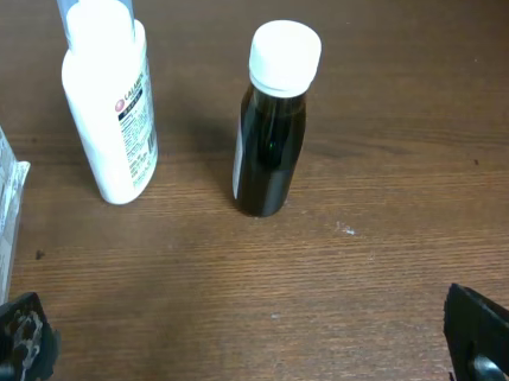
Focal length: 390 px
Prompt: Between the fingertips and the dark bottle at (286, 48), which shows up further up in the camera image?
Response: the dark bottle at (286, 48)

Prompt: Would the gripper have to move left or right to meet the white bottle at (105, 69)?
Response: left

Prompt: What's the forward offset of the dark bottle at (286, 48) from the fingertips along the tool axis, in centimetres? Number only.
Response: 9.9

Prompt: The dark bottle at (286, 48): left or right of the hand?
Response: right

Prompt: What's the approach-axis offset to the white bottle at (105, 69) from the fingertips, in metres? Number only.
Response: 0.099

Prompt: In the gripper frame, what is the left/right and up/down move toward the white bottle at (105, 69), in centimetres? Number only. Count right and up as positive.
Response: -5.5, 4.3

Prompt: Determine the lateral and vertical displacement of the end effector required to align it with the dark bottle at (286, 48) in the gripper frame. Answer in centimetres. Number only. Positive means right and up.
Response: 2.4, 5.2

